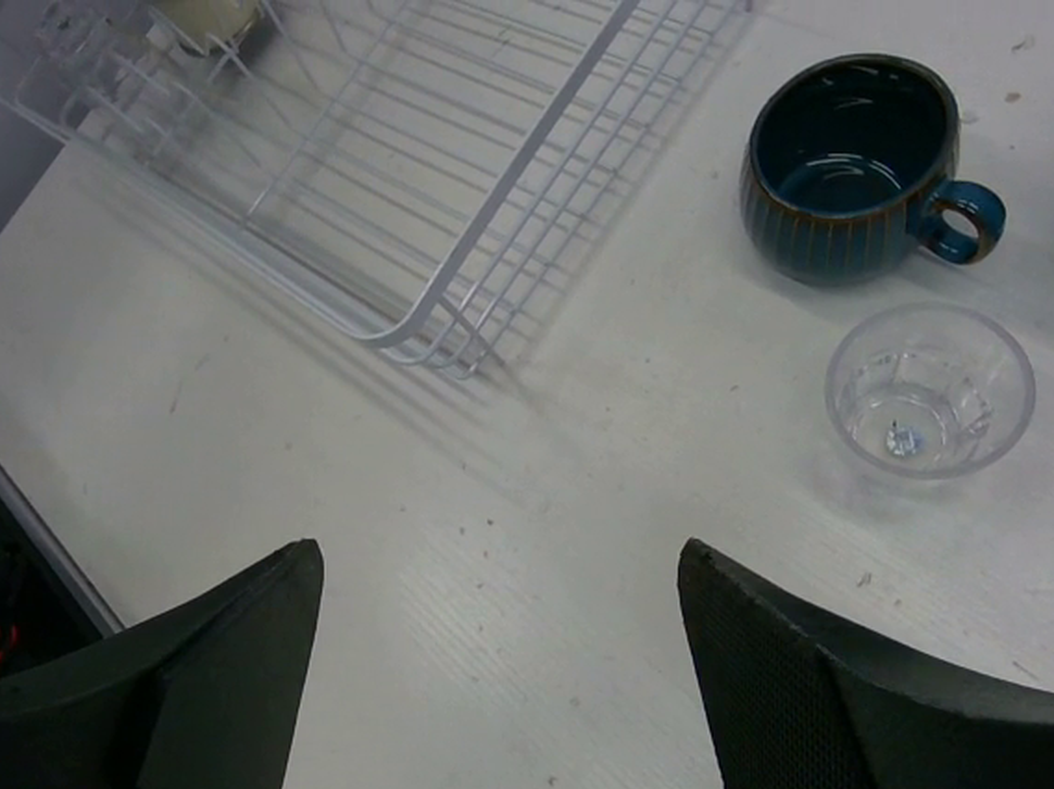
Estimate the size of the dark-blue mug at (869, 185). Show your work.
Actual size ≈ 8.8 cm
Endpoints: (848, 56), (883, 271)
Apparent size = √((883 − 848)² + (271 − 56)²) = 218 px
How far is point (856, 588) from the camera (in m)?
0.298
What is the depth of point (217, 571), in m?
0.413
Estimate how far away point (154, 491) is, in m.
0.444
